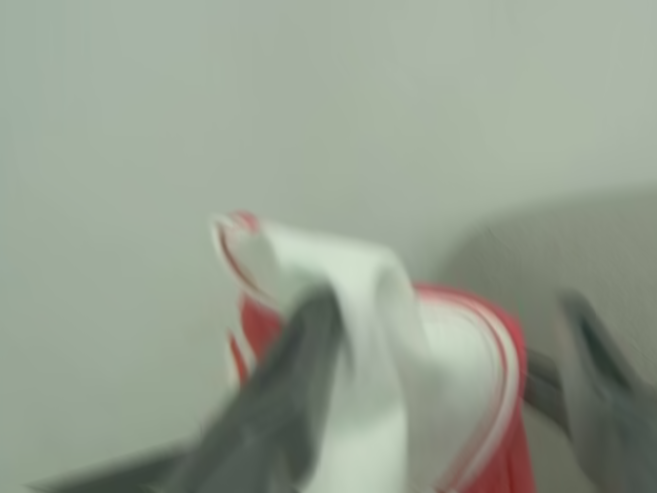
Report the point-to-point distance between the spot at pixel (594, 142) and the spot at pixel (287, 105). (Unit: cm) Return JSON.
{"result_cm": 42.8}
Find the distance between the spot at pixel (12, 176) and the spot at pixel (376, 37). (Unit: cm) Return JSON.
{"result_cm": 33.1}
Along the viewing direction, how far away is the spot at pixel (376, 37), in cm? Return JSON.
{"result_cm": 58.4}
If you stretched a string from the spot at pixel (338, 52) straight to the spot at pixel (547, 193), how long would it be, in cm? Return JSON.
{"result_cm": 35.6}
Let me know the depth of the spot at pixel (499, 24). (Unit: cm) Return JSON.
{"result_cm": 62.6}
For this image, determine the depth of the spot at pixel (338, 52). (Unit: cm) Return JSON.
{"result_cm": 57.5}
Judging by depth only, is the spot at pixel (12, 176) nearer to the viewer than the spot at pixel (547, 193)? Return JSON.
{"result": true}
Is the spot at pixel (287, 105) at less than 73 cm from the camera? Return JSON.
{"result": true}
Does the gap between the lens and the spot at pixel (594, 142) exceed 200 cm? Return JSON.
{"result": false}
